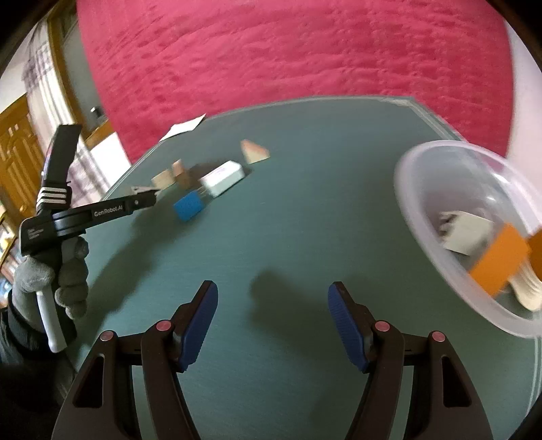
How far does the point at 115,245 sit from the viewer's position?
23.8 centimetres

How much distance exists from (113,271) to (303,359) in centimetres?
23.5

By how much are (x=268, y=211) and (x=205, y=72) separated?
0.61 metres

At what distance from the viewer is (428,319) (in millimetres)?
97

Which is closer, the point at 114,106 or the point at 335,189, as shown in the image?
the point at 335,189

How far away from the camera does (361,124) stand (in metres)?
0.30

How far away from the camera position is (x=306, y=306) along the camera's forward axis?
0.13 m

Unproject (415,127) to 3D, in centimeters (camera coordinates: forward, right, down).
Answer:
(26.7, 25.0, -17.8)

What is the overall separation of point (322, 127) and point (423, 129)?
0.18 meters

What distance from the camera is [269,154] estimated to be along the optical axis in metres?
0.28

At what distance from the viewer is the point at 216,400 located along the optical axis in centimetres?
9.5

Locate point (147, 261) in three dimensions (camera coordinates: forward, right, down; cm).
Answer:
(19.6, -13.3, 3.4)

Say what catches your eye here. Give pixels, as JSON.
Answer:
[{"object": "orange block", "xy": [498, 259]}, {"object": "clear bowl", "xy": [423, 176]}]

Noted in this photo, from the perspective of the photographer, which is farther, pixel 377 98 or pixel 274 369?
pixel 377 98

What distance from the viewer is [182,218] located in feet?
0.72

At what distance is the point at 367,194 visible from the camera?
0.18 meters

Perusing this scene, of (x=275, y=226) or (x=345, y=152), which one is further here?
(x=345, y=152)

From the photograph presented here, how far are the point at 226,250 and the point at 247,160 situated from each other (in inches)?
6.31
